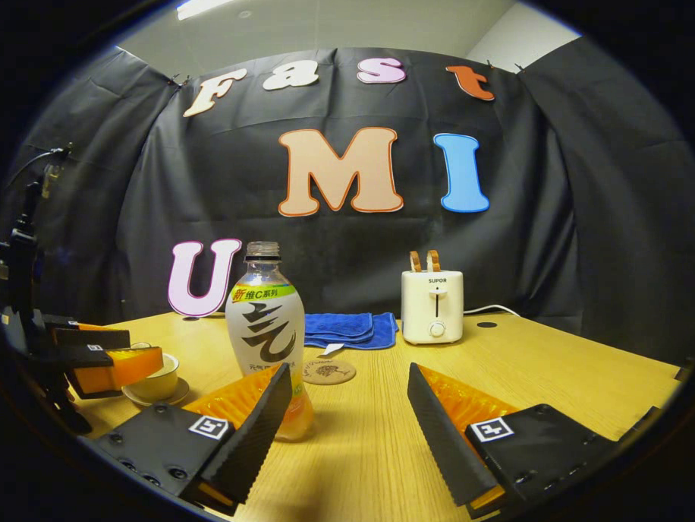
the spot at (187, 156) depth (from camera) (m) = 0.788
measured depth of the spot at (148, 248) (m) = 0.813
depth reading for the spot at (255, 172) (m) = 0.750
